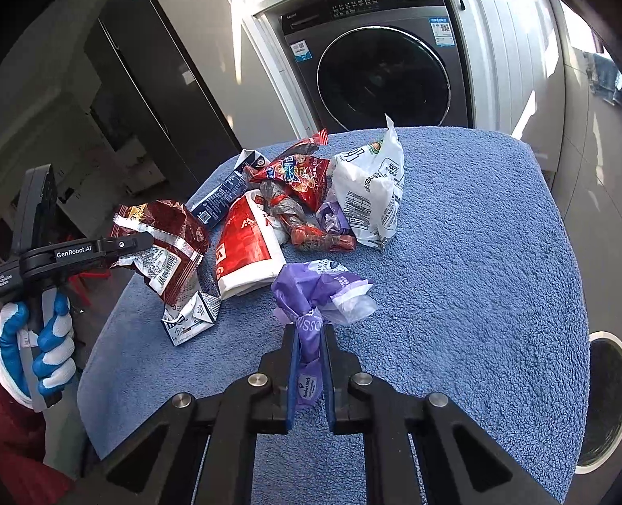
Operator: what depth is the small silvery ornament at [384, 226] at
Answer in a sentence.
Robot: I don't see the small silvery ornament anywhere in the frame.
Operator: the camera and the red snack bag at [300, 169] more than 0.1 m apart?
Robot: yep
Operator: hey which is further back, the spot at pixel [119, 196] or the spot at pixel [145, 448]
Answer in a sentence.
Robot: Of the spot at pixel [119, 196] and the spot at pixel [145, 448], the one farther from the camera is the spot at pixel [119, 196].
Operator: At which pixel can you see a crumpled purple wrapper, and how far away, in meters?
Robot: [316, 290], 0.138 m
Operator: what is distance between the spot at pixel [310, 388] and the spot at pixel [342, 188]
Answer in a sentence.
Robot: The spot at pixel [310, 388] and the spot at pixel [342, 188] sit about 0.153 m from each other.
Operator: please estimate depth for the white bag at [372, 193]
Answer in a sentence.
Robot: The depth of the white bag at [372, 193] is 0.172 m.
